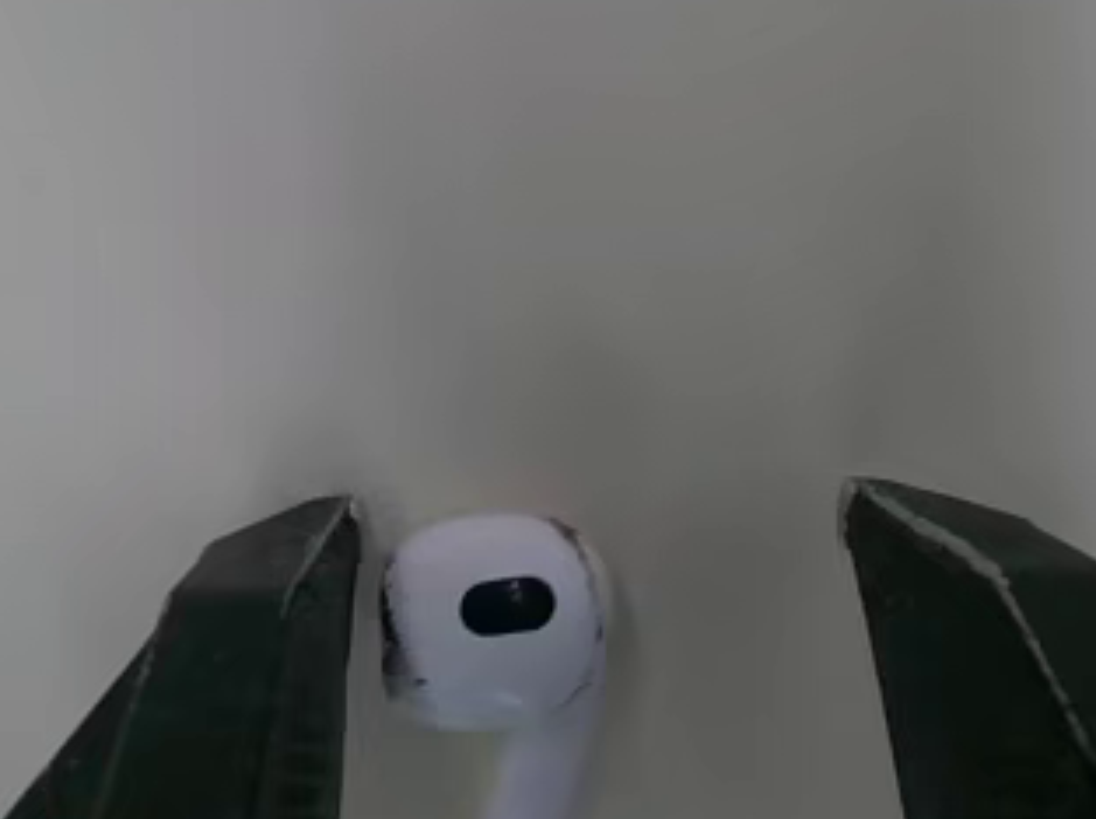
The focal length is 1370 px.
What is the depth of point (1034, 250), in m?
0.104
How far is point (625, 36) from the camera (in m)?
0.098
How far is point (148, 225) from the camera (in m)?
0.099
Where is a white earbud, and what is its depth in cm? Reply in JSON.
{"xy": [498, 603], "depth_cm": 10.3}
